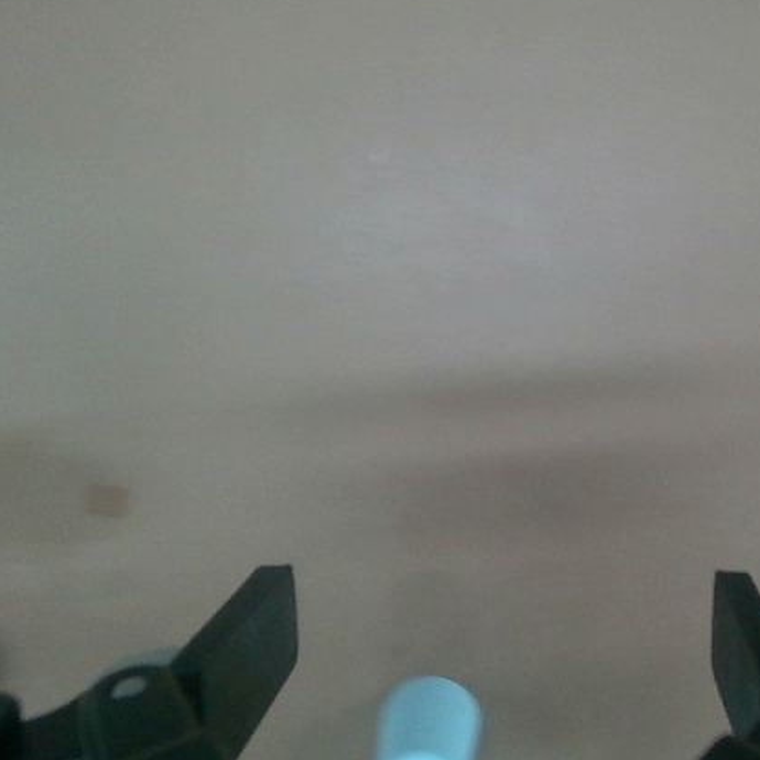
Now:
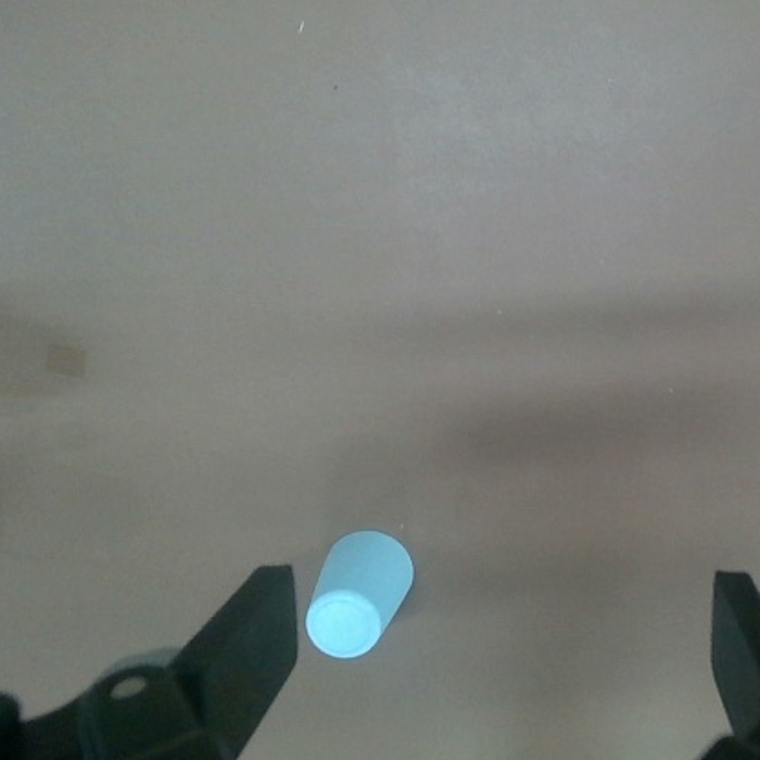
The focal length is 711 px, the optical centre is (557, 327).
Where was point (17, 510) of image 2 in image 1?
[39, 671]
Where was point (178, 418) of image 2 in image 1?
[232, 559]
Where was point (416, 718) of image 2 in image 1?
out of view
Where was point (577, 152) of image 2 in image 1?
[654, 275]
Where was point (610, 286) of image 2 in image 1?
[688, 406]
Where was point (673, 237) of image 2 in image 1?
[748, 355]
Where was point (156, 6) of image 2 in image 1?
[233, 134]
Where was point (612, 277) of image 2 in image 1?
[689, 397]
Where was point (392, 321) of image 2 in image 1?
[467, 448]
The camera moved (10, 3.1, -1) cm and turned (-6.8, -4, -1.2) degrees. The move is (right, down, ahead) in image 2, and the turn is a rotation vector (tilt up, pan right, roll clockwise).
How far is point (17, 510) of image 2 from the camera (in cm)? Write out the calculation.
Match in image 1: (39, 671)
Lens distortion: too large to triangulate
Estimated depth: about 59.4 cm
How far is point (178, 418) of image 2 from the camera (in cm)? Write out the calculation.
Match in image 1: (232, 559)
Lens distortion: small
With the camera's turn undone = (232, 559) rotated by (6.8, 4, 1.2) degrees = (295, 458)
Shift in x = 295 - 178 = 117 px
Pixels from centre = 295 - 557 = -262 px
Depth = (focal length * move right - pixels from centre * move ahead) / shift = (711 * 10 - (-262) * (-1)) / 117 = (7110 - 262) / 117 = 6848 / 117 = 58.5 cm
